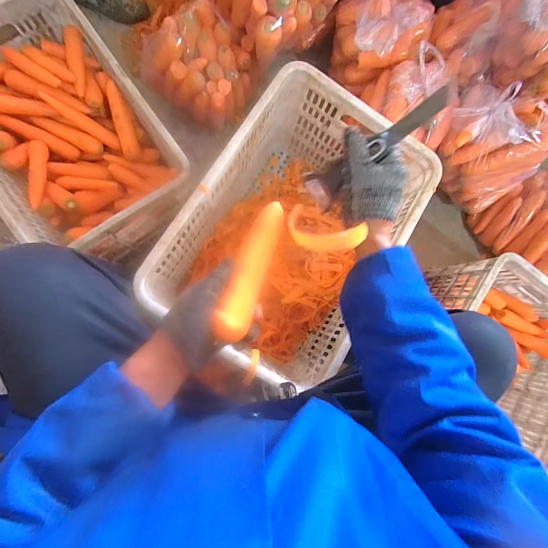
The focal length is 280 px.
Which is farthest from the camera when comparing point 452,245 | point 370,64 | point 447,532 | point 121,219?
point 452,245

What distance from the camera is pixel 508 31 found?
0.649 meters

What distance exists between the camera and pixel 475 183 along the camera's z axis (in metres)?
0.821

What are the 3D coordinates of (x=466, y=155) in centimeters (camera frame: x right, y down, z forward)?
(49.9, -30.7, 73.3)

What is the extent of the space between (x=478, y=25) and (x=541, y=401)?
0.993 meters

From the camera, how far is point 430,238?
39.87 inches

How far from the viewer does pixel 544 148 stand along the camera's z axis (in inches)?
27.29

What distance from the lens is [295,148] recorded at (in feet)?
2.824

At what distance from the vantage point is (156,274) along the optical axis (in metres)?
0.569

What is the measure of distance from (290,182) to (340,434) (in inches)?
30.89

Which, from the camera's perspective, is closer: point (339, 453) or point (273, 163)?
point (339, 453)

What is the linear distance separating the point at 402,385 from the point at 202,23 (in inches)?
35.68

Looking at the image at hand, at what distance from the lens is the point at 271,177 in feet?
2.973

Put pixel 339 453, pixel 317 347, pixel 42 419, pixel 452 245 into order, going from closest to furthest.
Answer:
pixel 339 453 → pixel 42 419 → pixel 317 347 → pixel 452 245

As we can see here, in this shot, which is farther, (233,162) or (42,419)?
(233,162)

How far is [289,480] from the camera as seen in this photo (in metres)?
0.194

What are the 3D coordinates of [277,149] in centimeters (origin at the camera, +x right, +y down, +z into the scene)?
(1.0, -40.4, 91.2)

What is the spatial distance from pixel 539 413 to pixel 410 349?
0.708 metres

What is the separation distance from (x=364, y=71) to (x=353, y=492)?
937 millimetres

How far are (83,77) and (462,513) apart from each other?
1.032 meters

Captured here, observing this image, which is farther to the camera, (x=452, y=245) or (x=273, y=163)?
(x=452, y=245)

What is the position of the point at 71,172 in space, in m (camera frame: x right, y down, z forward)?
(-0.503, -0.252, 0.703)

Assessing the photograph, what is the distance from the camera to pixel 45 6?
639 mm
